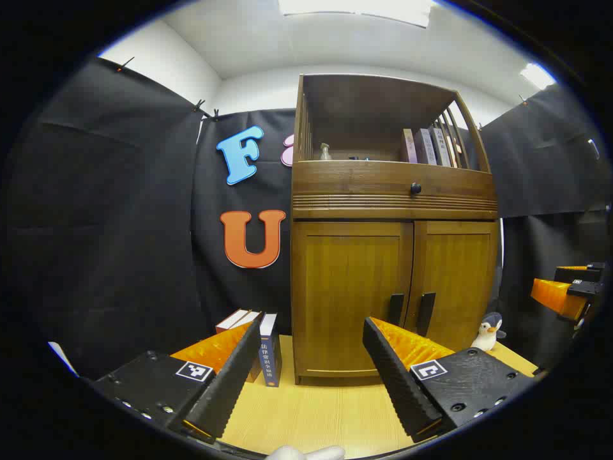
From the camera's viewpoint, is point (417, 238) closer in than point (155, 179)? Yes.
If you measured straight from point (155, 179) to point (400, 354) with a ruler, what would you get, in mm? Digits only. 982
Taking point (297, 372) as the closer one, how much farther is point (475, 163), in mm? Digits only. 428
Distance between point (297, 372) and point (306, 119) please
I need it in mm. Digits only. 864
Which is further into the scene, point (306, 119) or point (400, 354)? point (306, 119)
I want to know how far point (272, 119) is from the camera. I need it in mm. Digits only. 967
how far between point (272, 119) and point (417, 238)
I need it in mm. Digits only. 1006
